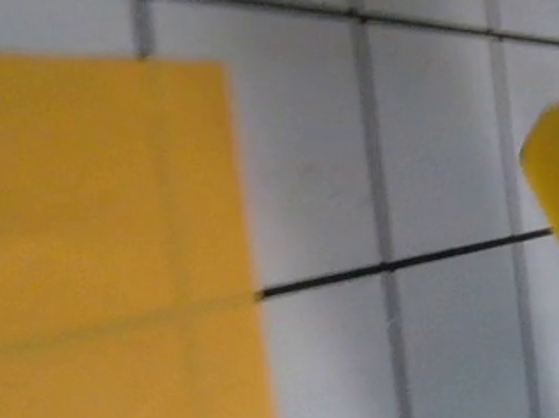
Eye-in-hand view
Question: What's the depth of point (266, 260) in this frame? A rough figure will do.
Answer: 24cm.

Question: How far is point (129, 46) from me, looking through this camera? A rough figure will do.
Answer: 21cm.

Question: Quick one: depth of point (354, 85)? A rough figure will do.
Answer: 28cm.

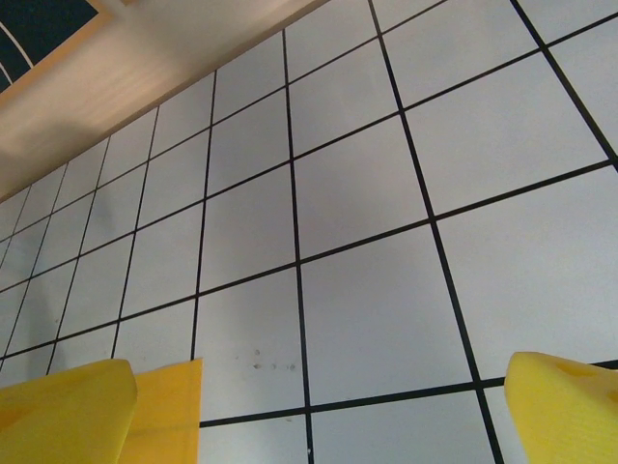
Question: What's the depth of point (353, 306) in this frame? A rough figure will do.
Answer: 25cm.

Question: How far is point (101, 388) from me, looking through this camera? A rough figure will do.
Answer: 8cm.

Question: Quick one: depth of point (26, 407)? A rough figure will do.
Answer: 7cm.

